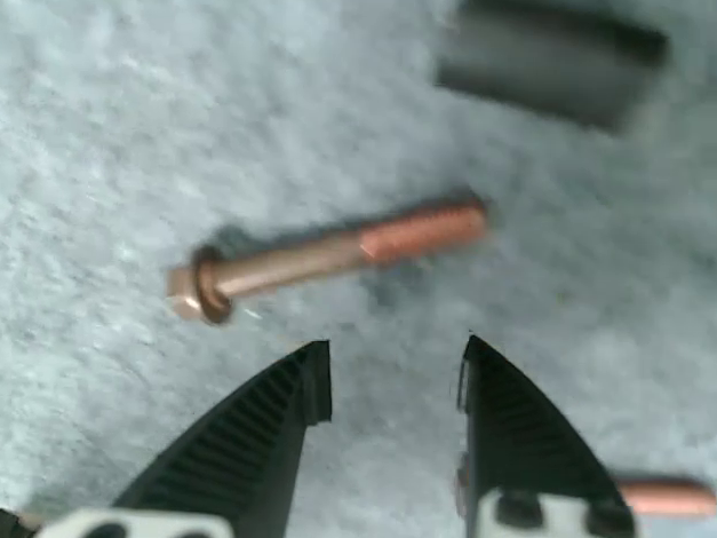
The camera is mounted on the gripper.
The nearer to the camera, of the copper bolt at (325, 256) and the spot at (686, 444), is the copper bolt at (325, 256).
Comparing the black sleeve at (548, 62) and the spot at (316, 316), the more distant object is the spot at (316, 316).
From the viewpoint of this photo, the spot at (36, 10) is 0.104 metres away.
